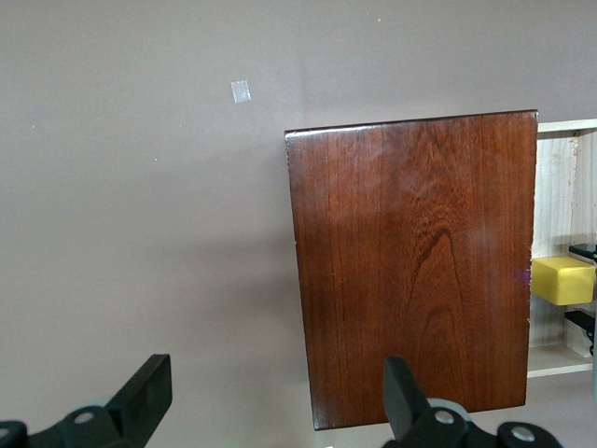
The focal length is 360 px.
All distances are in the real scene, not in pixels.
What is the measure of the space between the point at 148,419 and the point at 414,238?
0.31m

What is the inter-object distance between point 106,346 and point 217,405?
21.7cm

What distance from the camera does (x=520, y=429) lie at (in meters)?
0.10

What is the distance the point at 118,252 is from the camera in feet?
1.90

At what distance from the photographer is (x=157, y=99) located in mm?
535

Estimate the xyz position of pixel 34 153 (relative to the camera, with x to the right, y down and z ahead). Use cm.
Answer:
(-40.4, -11.3, 54.2)

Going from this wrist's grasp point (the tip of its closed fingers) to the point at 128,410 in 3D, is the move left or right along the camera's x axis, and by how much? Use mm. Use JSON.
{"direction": "left", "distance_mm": 45}

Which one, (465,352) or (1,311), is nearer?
(465,352)

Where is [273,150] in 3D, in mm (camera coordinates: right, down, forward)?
(-43, -119, 558)

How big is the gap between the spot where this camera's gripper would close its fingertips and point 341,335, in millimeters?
246

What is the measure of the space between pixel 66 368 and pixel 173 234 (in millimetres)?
304

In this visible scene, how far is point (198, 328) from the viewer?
2.000 feet

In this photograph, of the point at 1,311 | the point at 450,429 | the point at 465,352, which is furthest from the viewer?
the point at 1,311

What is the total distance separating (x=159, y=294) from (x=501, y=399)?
50.9cm

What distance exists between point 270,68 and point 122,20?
0.22 m

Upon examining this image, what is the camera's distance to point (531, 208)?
37.8 centimetres

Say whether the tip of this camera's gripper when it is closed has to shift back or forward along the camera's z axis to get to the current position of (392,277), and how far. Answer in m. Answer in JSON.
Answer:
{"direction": "forward", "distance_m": 0.222}

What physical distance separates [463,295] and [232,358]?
40.4cm

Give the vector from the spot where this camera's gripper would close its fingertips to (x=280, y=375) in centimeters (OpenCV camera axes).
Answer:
(-2.7, 19.8, 47.1)

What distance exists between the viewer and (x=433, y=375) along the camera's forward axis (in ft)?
1.35

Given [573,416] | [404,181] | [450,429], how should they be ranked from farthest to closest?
[573,416]
[404,181]
[450,429]

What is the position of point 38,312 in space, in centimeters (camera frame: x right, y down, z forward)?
(-43.4, 13.9, 59.1)

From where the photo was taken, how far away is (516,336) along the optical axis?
0.41m

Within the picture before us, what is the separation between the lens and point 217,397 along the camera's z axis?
0.64 m

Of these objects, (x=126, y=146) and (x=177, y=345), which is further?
(x=177, y=345)

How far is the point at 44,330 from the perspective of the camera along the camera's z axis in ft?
1.96

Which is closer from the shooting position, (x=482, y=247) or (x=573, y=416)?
(x=482, y=247)
